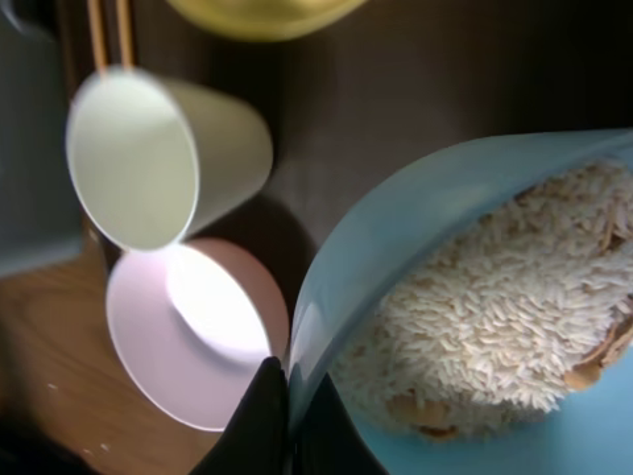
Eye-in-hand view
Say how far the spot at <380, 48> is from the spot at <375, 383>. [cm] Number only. 15.3
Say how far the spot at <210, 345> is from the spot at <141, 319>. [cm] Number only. 5.0
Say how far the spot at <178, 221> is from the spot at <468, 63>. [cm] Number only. 15.1
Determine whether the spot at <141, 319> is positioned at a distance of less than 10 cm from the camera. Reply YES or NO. NO
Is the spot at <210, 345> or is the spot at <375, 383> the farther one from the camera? spot at <210, 345>
